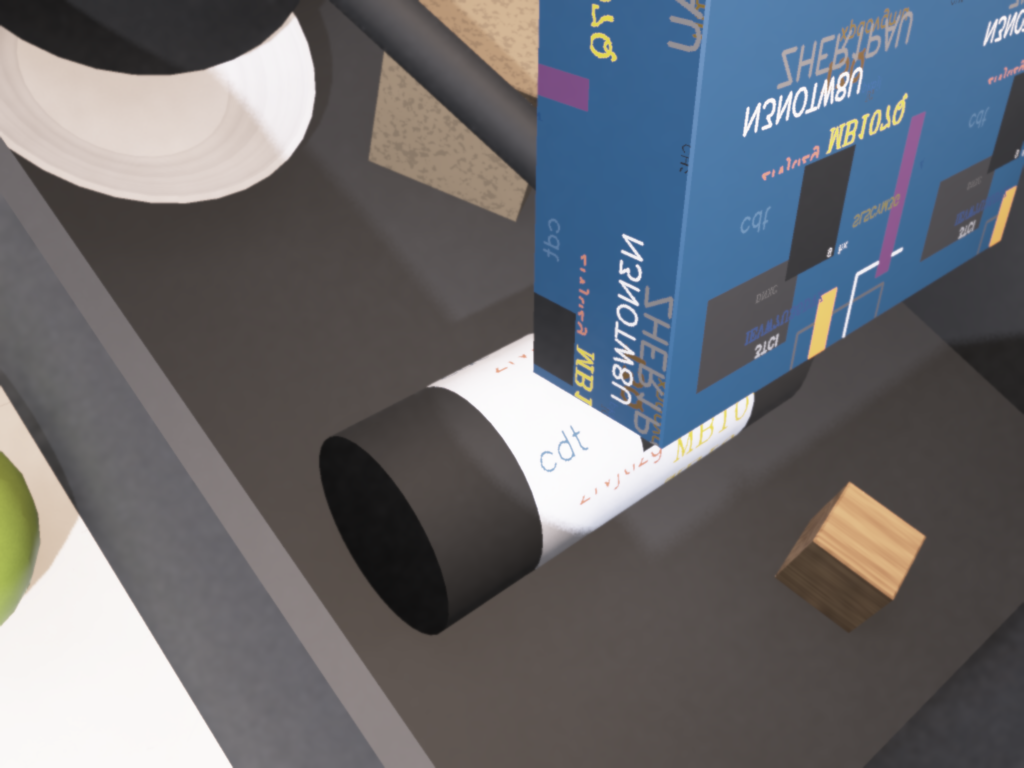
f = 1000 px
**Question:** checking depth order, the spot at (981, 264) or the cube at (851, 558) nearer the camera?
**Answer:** The cube at (851, 558)

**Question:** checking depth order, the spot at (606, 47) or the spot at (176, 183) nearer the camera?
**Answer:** The spot at (606, 47)

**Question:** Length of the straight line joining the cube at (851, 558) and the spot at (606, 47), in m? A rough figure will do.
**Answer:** 0.22 meters

